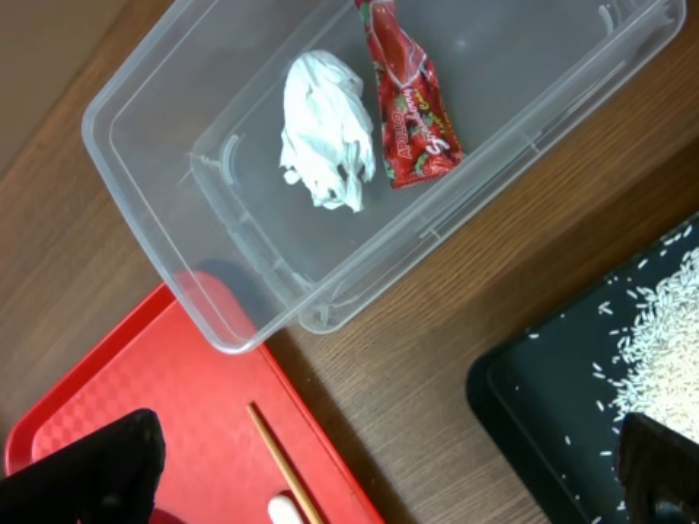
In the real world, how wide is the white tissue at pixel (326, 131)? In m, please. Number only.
0.059
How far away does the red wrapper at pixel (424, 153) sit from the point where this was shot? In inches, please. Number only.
11.9
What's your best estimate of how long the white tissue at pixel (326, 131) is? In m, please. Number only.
0.100
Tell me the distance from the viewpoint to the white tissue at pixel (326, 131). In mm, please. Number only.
317
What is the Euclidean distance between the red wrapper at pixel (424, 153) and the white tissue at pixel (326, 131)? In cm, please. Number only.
6.8
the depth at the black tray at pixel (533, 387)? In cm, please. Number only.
30.6
